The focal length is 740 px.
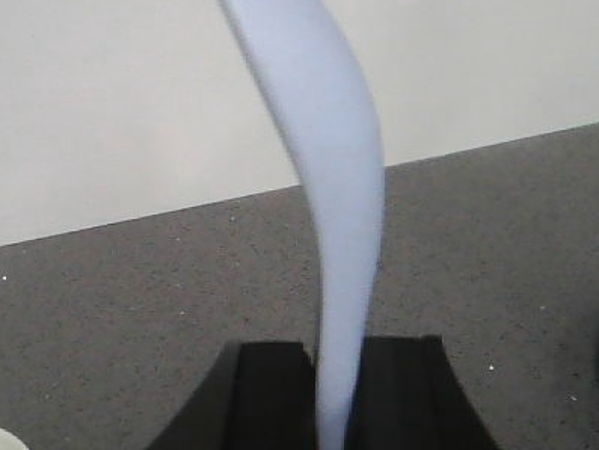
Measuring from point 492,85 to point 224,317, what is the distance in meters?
0.374

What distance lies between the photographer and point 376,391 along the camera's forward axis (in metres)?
0.097

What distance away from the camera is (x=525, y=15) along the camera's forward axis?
0.719 metres

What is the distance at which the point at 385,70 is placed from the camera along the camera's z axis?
706 millimetres

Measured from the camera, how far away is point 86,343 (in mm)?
563

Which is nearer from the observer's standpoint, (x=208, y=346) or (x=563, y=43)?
(x=208, y=346)

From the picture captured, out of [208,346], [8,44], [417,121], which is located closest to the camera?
[208,346]

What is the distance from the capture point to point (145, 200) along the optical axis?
70.4 cm

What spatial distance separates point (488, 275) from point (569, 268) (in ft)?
0.216

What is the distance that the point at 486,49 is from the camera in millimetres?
726

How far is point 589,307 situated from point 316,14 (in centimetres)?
51.2

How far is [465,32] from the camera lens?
70.9 centimetres

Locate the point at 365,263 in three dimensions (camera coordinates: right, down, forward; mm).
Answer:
(8, 5, 95)

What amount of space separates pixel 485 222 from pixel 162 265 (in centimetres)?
28.5

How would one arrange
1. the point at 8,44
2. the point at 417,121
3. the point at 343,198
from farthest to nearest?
the point at 417,121, the point at 8,44, the point at 343,198

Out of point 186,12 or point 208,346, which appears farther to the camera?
point 186,12

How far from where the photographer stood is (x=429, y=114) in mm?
745

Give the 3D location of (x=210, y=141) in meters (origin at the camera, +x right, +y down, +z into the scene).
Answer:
(-0.082, -0.077, 0.691)

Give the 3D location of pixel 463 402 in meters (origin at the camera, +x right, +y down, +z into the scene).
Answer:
(0.021, 0.023, 0.096)

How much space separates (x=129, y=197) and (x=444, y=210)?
292 millimetres

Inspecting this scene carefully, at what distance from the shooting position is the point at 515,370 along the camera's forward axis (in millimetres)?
504

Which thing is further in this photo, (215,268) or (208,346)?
(215,268)

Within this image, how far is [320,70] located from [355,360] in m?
0.037
